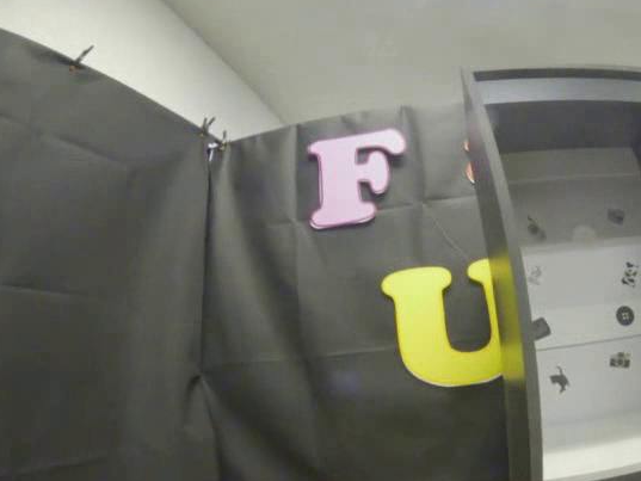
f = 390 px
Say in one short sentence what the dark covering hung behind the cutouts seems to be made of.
It seems to be made of fabric or thin plastic sheeting.
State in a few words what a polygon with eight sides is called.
An octagon
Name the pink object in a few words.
A letter F cutout
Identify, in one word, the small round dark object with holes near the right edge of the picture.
Button
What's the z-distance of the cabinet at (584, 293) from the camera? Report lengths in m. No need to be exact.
0.62
